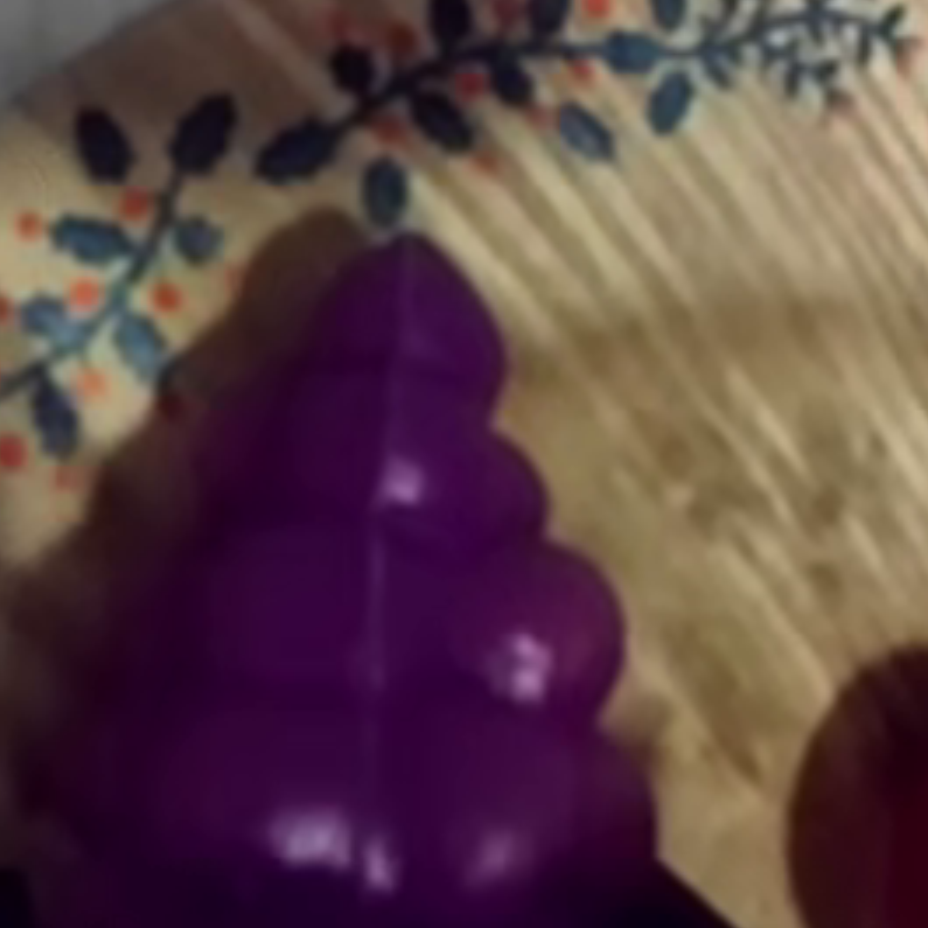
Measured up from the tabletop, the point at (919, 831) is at 1.8 centimeters.
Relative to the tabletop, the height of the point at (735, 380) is 0.0 centimeters.
